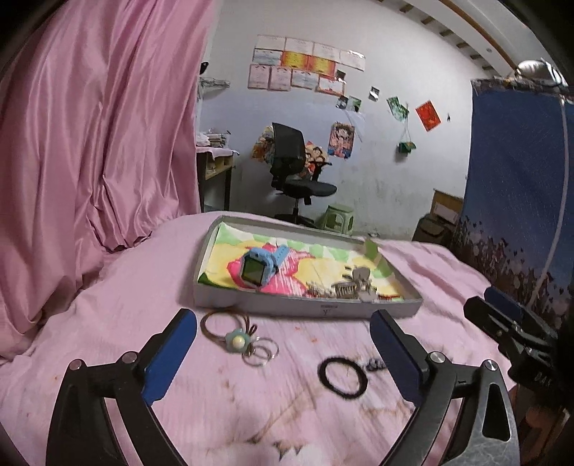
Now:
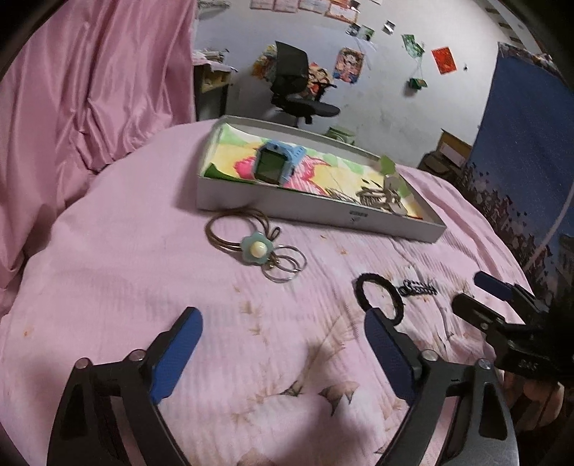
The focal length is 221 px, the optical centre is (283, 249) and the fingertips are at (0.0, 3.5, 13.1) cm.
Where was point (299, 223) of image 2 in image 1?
[278, 317]
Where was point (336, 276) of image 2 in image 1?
[303, 361]
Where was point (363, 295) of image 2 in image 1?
[324, 375]
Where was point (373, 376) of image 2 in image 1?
[327, 436]
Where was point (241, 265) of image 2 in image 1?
[225, 353]
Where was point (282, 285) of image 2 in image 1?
[256, 369]
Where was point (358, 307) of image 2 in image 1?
[320, 384]
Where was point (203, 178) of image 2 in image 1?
[197, 284]
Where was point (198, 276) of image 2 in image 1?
[191, 359]
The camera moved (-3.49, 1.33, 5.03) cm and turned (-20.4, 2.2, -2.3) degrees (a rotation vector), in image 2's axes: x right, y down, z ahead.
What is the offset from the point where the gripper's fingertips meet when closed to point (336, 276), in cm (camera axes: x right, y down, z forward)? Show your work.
Match in image 1: (303, 361)
Lens distortion: small
Corrected for the turn = (303, 361) rotated by (20.4, -2.2, 2.3) degrees = (290, 274)
Shift in x = 290 - 336 = -46 px
Pixels from centre = 290 - 283 = 7 px
Depth = (focal length × move right - pixels from centre × move ahead) / shift = (221 × (-3.49) - 7 × 5.03) / (-46) = (-771.29 - 35.21) / (-46) = -806.5 / (-46) = 17.5 cm
Right of the camera = (x - centre x) × depth / focal length = (336 - 283) × 17.5 / 221 = 4.2 cm
Down from the camera = (y - centre y) × depth / focal length = (276 - 249) × 17.5 / 221 = 2.1 cm
From the fingertips = (right, down, depth) - fingertips = (4.2, 2.1, 17.5) - (0.0, 3.5, 13.1) = (4.2, -1.4, 4.4) cm
Between the fingers? no
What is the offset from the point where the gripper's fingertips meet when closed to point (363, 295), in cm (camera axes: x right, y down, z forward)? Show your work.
Match in image 1: (324, 375)
Lens distortion: noticeable, but triangulation still works here
Corrected for the turn = (324, 375) rotated by (20.4, -2.2, 2.3) degrees = (308, 286)
Shift in x = 308 - 363 = -55 px
Pixels from centre = 308 - 283 = 25 px
Depth = (focal length × move right - pixels from centre × move ahead) / shift = (221 × (-3.49) - 25 × 5.03) / (-55) = (-771.29 - 125.75) / (-55) = -897.04 / (-55) = 16.3 cm
Right of the camera ≈ 6.2 cm
Down from the camera ≈ 3.6 cm
From the fingertips = (right, down, depth) - fingertips = (6.2, 3.6, 16.3) - (0.0, 3.5, 13.1) = (6.2, 0.1, 3.2) cm
Between the fingers? no
